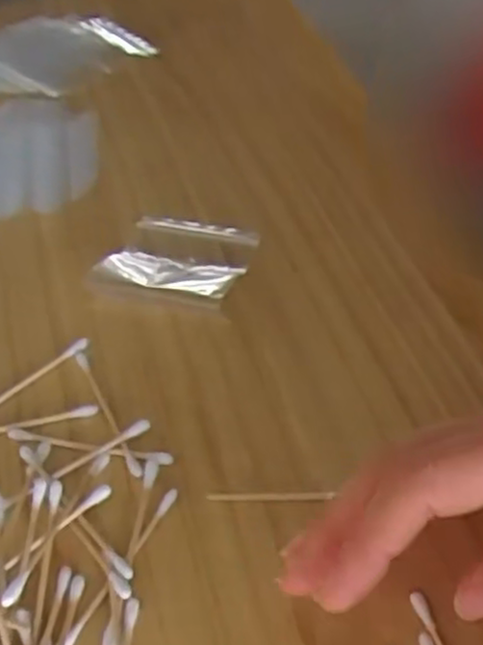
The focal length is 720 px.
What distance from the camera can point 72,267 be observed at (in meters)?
0.362

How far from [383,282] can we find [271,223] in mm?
67

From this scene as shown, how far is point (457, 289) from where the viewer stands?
1.113 feet

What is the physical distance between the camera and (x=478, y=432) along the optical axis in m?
0.213

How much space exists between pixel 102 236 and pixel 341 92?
0.184 metres

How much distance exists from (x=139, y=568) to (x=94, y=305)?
13.3cm

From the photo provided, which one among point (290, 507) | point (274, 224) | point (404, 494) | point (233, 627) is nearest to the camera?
point (404, 494)

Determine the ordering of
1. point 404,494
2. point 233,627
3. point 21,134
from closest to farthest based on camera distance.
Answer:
point 404,494 → point 233,627 → point 21,134

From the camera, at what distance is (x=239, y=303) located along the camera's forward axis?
13.22 inches

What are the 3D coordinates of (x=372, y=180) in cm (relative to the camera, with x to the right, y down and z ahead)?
(23.4, -25.3, 129.4)

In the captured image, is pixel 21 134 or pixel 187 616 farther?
pixel 21 134

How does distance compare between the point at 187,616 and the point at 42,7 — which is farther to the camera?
the point at 42,7

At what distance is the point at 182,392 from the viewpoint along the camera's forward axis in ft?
1.015

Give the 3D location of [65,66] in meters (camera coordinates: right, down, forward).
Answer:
(-0.119, -0.174, 0.492)

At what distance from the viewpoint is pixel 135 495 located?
10.98 inches

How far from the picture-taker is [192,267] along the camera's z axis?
0.352m

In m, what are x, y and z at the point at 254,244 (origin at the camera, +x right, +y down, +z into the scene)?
(0.006, -0.039, 0.364)

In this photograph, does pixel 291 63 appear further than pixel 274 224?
Yes

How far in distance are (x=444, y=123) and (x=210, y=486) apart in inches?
43.64

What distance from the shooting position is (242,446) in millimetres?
293

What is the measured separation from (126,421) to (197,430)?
31 millimetres

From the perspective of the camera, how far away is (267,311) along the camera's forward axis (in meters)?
0.333

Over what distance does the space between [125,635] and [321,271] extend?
18.7 cm
